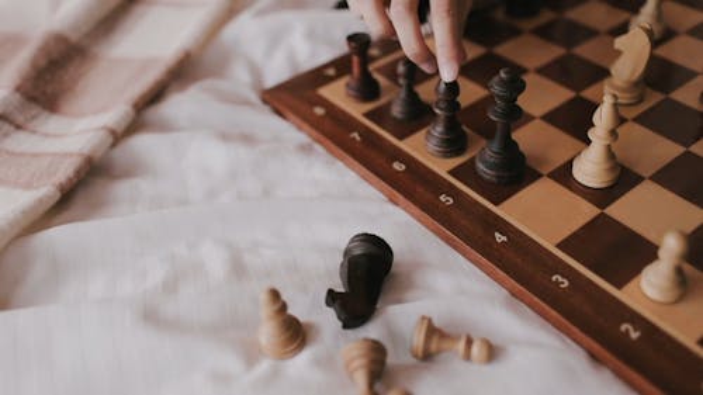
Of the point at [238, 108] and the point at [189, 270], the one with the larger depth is the point at [238, 108].
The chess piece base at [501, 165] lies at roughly 66.8 cm from the camera.
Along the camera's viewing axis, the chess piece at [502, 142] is 66.7 cm out.
